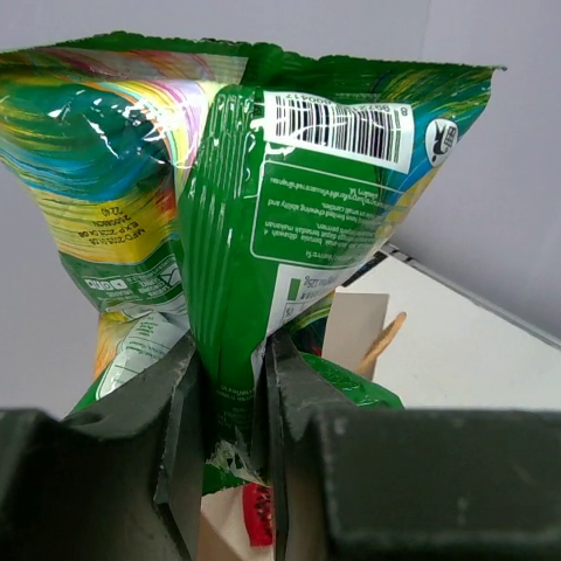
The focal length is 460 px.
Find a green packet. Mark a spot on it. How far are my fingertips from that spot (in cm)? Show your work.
Where the fingertips would meet: at (239, 336), depth ≈ 14.9 cm
Green packet: at (214, 181), depth ≈ 10.0 cm
Forward = object depth − fingertip depth = 10.0 − 14.9 = -4.9 cm
Right of the fingertips ≈ -0.4 cm
Down from the fingertips ≈ -3.9 cm
Distance = √(forward² + right² + down²) = √((-4.9)² + (-0.4)² + (-3.9)²) = 6.3 cm
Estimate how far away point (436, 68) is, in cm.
11.3
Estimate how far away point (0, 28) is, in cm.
31.3
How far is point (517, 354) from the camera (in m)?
0.612
